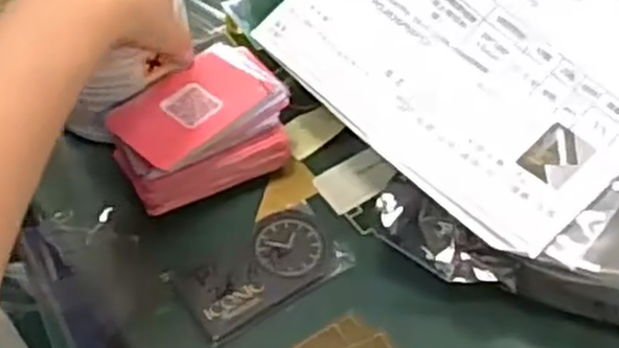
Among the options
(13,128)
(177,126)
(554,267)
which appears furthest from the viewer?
(177,126)

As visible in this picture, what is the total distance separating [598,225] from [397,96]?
0.13 metres

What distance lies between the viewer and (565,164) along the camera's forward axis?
1.441 feet

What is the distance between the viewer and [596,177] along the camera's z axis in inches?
17.05

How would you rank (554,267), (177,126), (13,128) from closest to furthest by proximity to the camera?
(13,128) < (554,267) < (177,126)

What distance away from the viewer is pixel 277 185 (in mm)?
499

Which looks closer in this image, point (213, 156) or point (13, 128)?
point (13, 128)

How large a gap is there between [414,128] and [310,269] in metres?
0.10

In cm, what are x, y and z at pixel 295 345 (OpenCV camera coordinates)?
(-0.7, 9.0, 42.9)

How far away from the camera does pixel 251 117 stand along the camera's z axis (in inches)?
18.45

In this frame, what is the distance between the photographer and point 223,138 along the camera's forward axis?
46.7 cm

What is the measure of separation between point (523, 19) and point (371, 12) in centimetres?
8.7

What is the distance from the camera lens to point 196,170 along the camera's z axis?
0.47 metres

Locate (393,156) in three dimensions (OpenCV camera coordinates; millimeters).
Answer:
(46, -10, 450)

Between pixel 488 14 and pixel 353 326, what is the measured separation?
0.20 meters

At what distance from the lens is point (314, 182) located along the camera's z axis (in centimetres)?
50.0

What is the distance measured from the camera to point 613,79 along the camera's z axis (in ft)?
1.51

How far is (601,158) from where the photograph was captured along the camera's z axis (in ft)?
1.45

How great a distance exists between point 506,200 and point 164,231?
196 millimetres

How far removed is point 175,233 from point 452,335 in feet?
0.55

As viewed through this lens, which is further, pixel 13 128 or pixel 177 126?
pixel 177 126

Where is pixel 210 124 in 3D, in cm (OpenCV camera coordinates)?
(-5.6, -2.8, 46.3)
